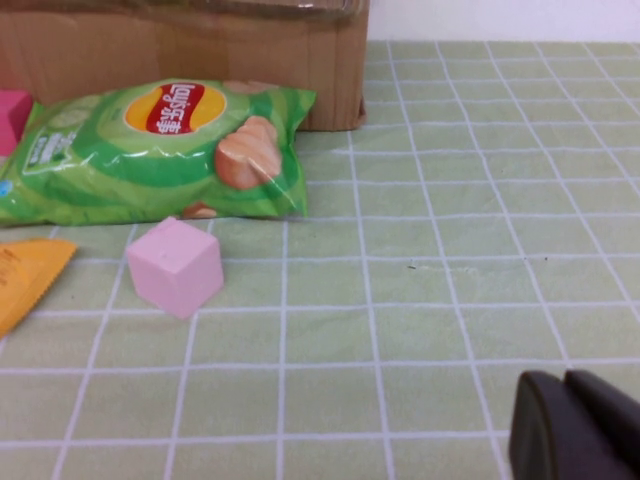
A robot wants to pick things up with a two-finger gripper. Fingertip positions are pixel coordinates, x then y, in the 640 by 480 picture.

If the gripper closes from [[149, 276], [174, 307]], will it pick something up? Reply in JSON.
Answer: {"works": false, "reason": "too_narrow"}

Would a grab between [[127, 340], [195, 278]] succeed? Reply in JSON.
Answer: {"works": false, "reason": "finger_hits_object"}

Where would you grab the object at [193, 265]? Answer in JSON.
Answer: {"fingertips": [[134, 323], [224, 245]]}

